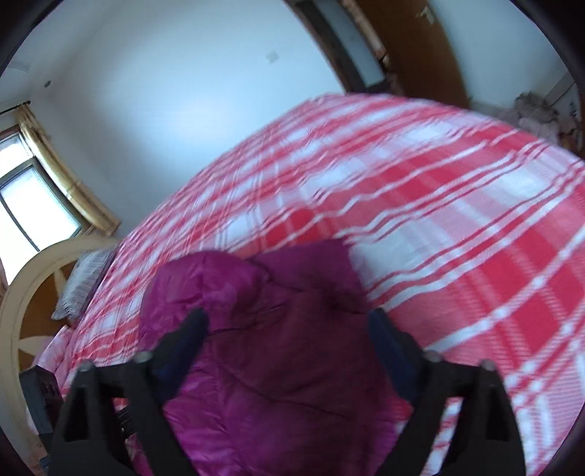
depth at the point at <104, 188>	1.675 metres
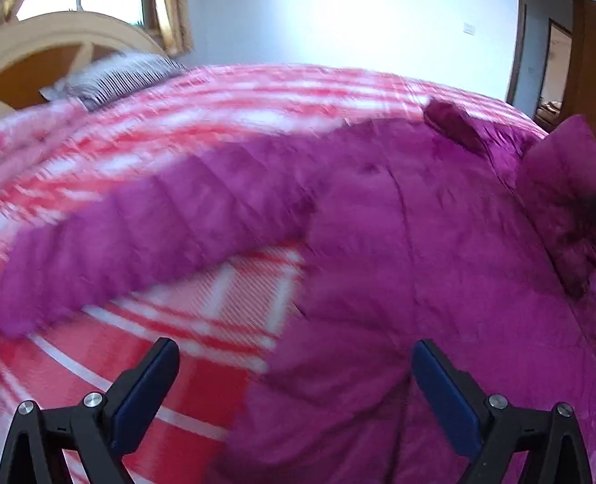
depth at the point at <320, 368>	0.118 metres
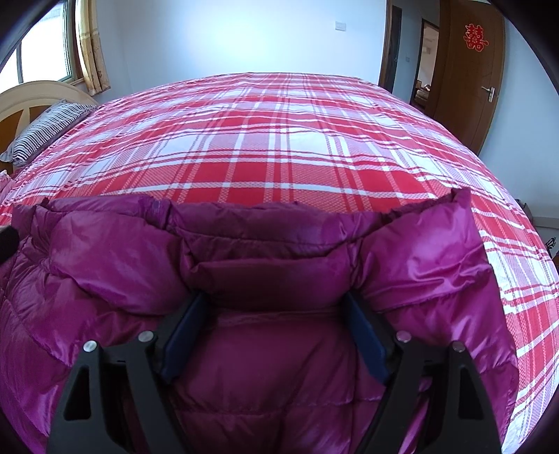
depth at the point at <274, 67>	1.408 metres
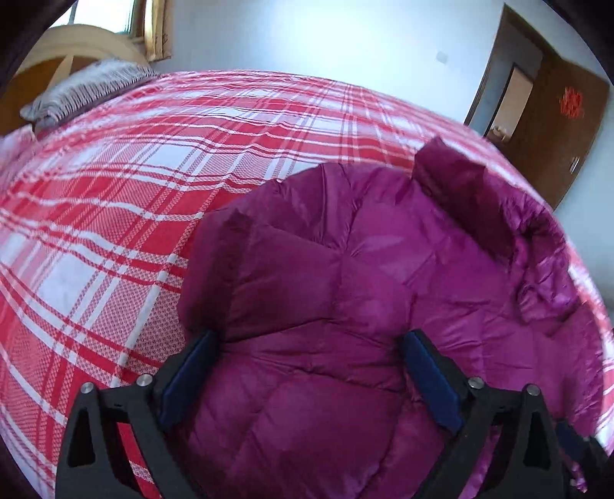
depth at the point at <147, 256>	0.128 metres
